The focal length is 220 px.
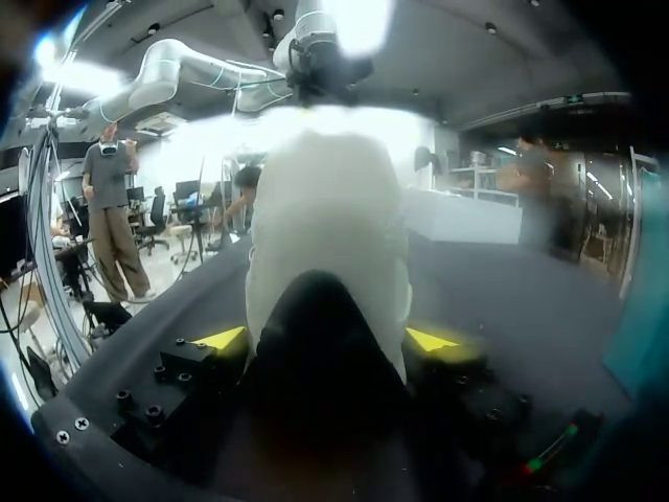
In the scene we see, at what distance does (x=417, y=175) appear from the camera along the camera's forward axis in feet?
14.752

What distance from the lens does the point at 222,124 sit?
3.556 metres

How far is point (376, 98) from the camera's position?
391.3cm

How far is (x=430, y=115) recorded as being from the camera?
13.216 ft

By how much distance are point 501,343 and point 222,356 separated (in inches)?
7.00

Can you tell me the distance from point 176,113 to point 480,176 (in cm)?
616.9

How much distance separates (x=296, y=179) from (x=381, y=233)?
3.5cm

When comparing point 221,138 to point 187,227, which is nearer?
point 187,227

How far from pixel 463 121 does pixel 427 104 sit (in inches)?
37.76

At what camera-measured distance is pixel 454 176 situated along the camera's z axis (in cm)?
441.4

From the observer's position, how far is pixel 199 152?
371.8cm

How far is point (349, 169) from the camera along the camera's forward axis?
2.87 inches

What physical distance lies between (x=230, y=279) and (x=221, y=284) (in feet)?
0.054

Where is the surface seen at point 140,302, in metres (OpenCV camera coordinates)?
(-1.762, 0.459, 1.484)

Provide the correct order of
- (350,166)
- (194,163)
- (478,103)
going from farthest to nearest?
1. (194,163)
2. (478,103)
3. (350,166)

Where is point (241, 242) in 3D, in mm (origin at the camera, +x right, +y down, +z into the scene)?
(-166, -23, 404)

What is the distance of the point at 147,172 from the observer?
3649 mm

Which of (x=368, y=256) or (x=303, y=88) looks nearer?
(x=368, y=256)

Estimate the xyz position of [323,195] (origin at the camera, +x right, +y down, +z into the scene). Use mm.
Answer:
(-2, -20, 73)

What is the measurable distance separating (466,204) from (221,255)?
48.4 centimetres

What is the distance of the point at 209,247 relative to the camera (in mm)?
1869

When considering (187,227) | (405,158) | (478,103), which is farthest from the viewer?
(405,158)

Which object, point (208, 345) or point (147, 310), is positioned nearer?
point (208, 345)
